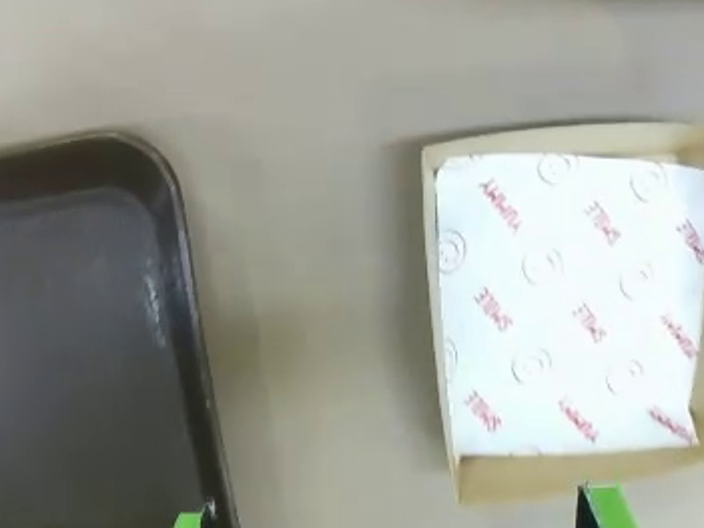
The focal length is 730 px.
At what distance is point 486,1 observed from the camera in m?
0.290

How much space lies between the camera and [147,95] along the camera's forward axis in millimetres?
288

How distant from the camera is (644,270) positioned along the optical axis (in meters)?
0.301

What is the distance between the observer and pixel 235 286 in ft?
0.974

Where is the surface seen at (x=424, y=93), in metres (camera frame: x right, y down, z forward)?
(0.029, -0.070, 0.293)

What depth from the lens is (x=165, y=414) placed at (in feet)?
0.975

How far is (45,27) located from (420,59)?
6.34 inches

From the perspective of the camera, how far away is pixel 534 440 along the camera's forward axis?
0.305 m

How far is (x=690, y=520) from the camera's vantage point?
31.9 centimetres

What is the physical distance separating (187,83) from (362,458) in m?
0.175

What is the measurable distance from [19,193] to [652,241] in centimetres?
27.3

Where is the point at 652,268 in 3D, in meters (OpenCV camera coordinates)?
(0.132, 0.001, 0.301)

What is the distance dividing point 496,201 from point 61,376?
199mm

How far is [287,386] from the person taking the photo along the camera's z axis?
0.991ft

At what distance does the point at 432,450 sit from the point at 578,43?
188 mm

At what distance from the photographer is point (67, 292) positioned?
0.291 meters

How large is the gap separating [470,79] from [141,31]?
5.45 inches

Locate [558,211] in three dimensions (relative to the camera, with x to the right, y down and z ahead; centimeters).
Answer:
(8.6, -2.2, 29.6)
